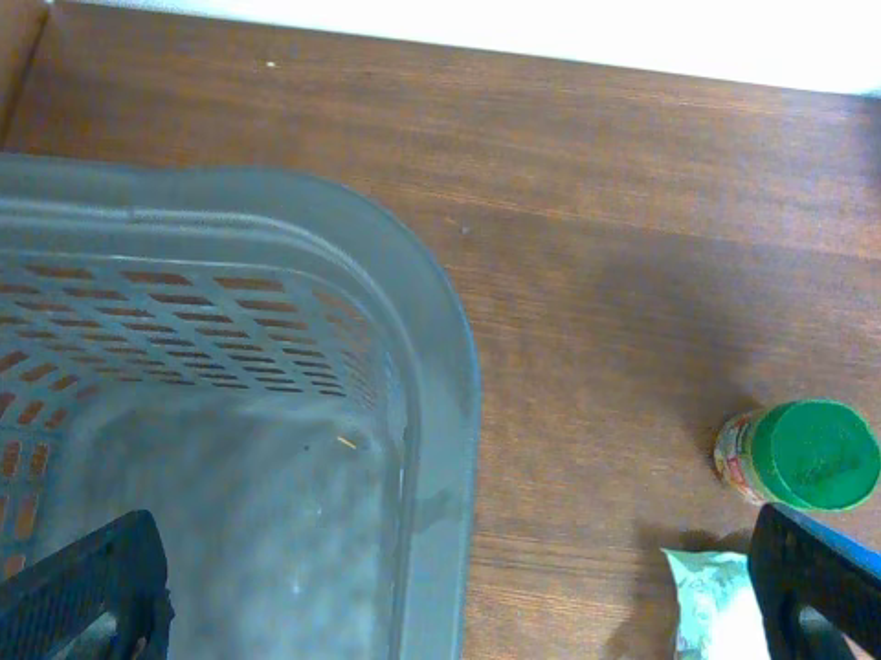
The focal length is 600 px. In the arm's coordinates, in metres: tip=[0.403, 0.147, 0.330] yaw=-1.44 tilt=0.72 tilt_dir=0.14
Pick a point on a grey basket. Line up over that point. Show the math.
Grey basket: pixel (114, 303)
Where the gripper would land: (458, 524)
Gap right in the picture ≈ -0.150 m
Gap up in the picture ≈ 0.085 m
Picture right, in the arm's axes = (cos(yaw), sin(yaw)) = (cos(-1.44), sin(-1.44)) = (0.130, -0.991)
Picture up, in the arm's axes = (-sin(yaw), cos(yaw)) = (0.991, 0.130)
Move = gap right × picture right + gap up × picture up = -0.150 × (0.130, -0.991) + 0.085 × (0.991, 0.130) = (0.065, 0.160) m
Target = tip + move = (0.403, 0.147) + (0.065, 0.160) = (0.468, 0.307) m
Distance to move = √(0.065² + 0.160²) = 0.173 m
Already lined up (within 0.02 m)? 0.173 ≥ 0.02, so no
